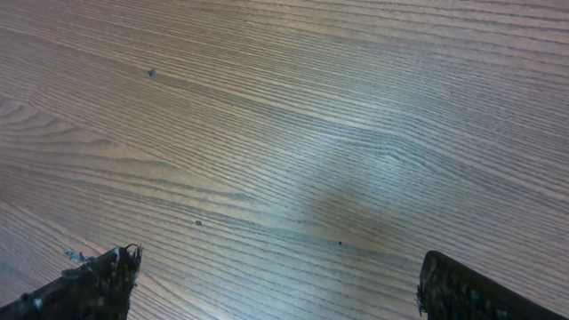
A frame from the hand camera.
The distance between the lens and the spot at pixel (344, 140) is 274 millimeters.
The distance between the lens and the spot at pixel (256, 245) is 287 millimeters.
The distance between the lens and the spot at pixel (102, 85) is 343 millimeters.
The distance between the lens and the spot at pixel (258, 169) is 292 millimeters.
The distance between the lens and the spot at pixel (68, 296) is 64 millimeters.
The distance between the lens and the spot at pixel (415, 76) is 263 millimeters.
